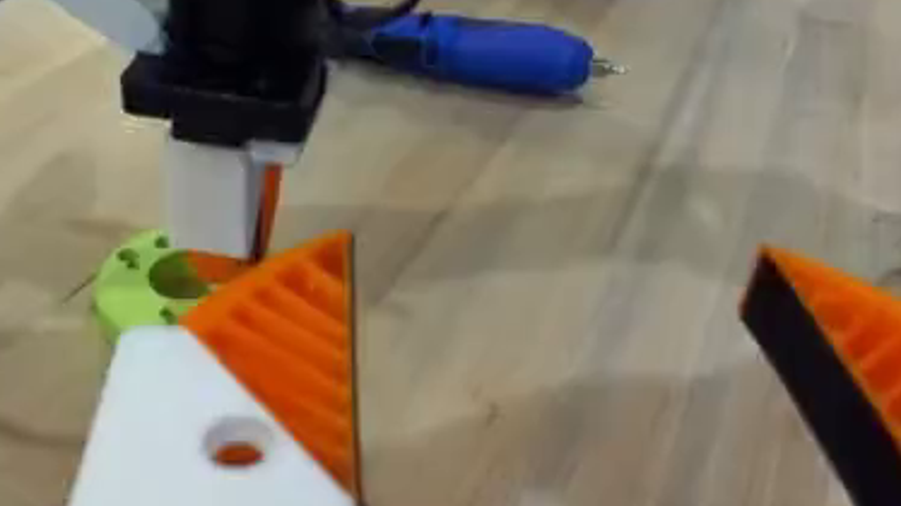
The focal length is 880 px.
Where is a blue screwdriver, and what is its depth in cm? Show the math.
Pixel: (499, 54)
Edge pixels: (349, 36), (622, 70)
Size in pixels = √((622 − 349)² + (70 − 36)²) = 275 px
Real size ≈ 20.1 cm
Depth = focal length × real size / size in pixels = 880 × 20.1 / 275 = 64.3 cm
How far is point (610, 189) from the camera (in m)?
0.52
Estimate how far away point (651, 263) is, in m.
0.46
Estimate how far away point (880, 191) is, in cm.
52.3
